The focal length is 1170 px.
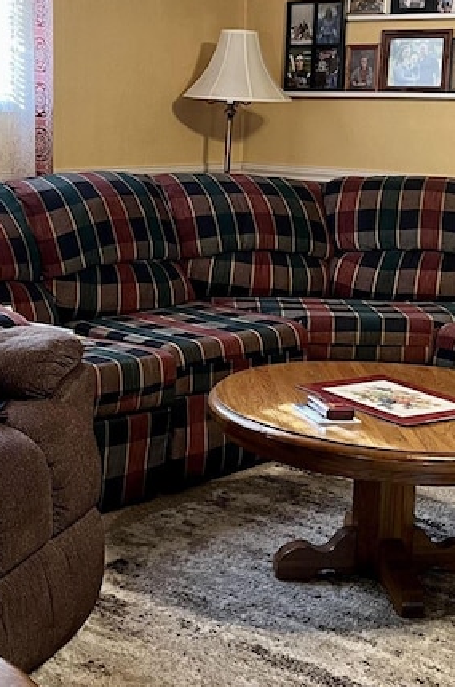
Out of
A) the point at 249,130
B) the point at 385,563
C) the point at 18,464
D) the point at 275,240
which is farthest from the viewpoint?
the point at 249,130

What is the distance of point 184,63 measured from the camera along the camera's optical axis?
190 inches

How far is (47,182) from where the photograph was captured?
12.9 feet

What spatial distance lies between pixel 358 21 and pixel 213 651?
3085 mm

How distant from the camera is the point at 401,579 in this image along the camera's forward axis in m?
2.69

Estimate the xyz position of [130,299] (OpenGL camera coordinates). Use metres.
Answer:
(-0.32, 0.15, -3.92)

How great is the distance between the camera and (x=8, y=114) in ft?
13.3

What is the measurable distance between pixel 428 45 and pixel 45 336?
2618mm

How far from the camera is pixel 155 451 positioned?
3375 millimetres

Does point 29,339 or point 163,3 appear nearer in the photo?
point 29,339

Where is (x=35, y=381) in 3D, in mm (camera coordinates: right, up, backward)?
(-397, -75, -2501)

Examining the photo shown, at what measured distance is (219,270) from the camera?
425 cm

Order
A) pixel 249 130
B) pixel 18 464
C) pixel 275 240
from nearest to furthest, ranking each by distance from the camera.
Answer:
pixel 18 464 < pixel 275 240 < pixel 249 130

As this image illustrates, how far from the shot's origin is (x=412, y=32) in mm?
4629

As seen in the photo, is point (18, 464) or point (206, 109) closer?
point (18, 464)

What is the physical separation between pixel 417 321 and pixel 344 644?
63.4 inches

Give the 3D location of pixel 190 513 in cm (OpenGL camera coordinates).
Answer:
(-10, -46, -328)

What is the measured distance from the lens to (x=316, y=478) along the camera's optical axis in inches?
141

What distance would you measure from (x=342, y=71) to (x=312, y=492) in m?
2.13

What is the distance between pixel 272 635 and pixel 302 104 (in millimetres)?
3003

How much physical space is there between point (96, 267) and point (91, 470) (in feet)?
4.65

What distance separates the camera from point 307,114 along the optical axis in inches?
198
